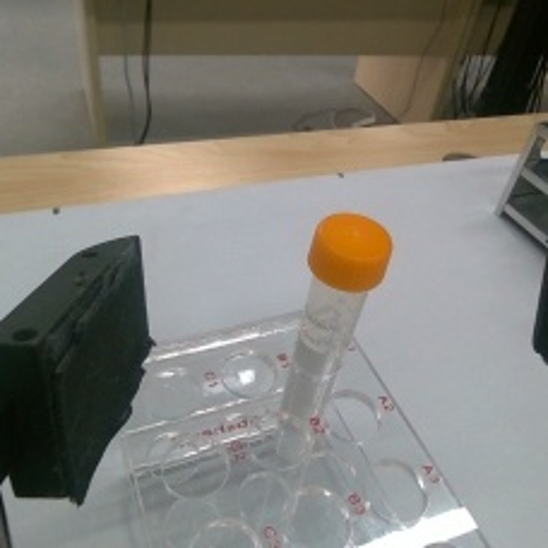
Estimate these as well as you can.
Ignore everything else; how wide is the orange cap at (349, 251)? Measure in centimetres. 2.0 centimetres
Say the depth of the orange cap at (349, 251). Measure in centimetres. 13.3 centimetres
